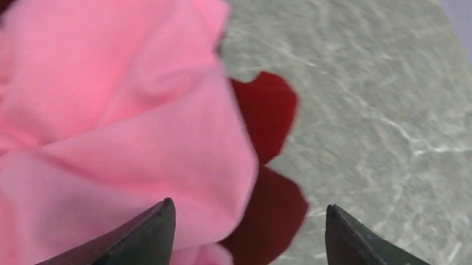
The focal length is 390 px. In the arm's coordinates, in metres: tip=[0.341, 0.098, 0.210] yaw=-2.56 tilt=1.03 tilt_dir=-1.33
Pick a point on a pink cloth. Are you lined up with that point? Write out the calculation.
Pink cloth: at (94, 109)
Spot straight below the gripper: (222, 208)
Error right in the image ~ -0.052 m
Error up in the image ~ 0.045 m
Image right, in the arm's axes = (cos(yaw), sin(yaw)) = (cos(-2.56), sin(-2.56)) = (-0.836, -0.549)
Image up, in the arm's axes = (-sin(yaw), cos(yaw)) = (0.549, -0.836)
Move = error right * image right + error up * image up = -0.052 * (-0.836, -0.549) + 0.045 * (0.549, -0.836) = (0.068, -0.009) m
Goal = tip + move = (0.341, 0.098) + (0.068, -0.009) = (0.409, 0.089) m
Length of the move = sqrt(0.068**2 + (-0.009)**2) = 0.069 m
Lined up (within 0.02 m)? 0.069 >= 0.02, so no
